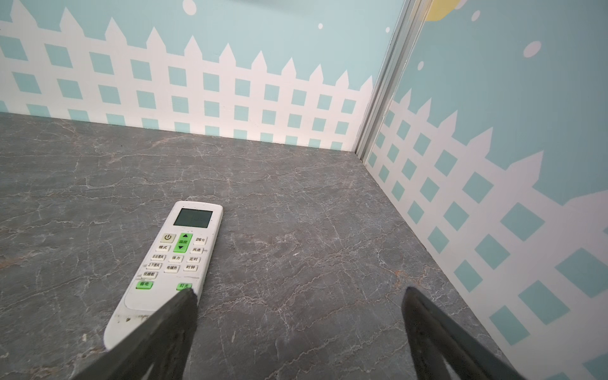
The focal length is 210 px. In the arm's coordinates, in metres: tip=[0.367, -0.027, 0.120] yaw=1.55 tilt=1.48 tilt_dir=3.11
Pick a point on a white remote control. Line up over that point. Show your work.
White remote control: at (174, 267)
Where the gripper would land: below the picture
Gap right in the picture: about -0.096 m
Gap up in the picture: about 0.073 m
Picture right, in the arm's axes = (cos(yaw), sin(yaw)) = (cos(1.55), sin(1.55)) = (0.021, 1.000)
Picture up, in the arm's axes = (-sin(yaw), cos(yaw)) = (-1.000, 0.021)
Move = gap right * picture right + gap up * picture up = -0.096 * (0.021, 1.000) + 0.073 * (-1.000, 0.021) = (-0.075, -0.094) m
Target = tip + move = (0.367, -0.027) + (-0.075, -0.094) = (0.292, -0.121) m
Distance to move = sqrt((-0.075)^2 + (-0.094)^2) = 0.120 m
Already lined up (within 0.02 m)? 0.120 >= 0.02, so no
